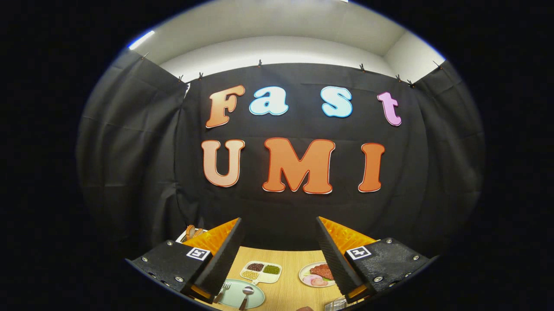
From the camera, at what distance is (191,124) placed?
32.20 inches

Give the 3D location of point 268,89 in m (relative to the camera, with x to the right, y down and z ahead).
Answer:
(-0.067, -0.486, 0.739)

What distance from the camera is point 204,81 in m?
0.820

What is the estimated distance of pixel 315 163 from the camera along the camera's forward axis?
69.4 centimetres

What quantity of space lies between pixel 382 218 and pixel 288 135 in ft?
2.674

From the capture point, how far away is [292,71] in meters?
0.723

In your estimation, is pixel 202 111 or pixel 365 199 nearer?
pixel 365 199

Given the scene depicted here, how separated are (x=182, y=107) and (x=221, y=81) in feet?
1.251

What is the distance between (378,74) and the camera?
63.0 centimetres

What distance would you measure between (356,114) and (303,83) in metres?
0.373

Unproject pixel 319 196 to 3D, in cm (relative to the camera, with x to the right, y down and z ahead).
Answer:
(20.3, 21.2, 69.6)

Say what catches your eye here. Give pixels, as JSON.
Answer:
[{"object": "wire cutlery holder", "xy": [335, 305]}, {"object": "fork", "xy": [224, 287]}, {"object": "tabletop", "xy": [288, 293]}, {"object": "pale divided tray", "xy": [261, 272]}, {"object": "pale green plate", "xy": [240, 296]}]

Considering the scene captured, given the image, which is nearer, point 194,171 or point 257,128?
point 257,128

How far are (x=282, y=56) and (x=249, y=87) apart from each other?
1.363 ft

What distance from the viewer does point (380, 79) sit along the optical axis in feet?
2.059

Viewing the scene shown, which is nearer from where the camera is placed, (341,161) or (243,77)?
(341,161)

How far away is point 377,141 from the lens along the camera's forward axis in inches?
25.24

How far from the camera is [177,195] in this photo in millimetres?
798
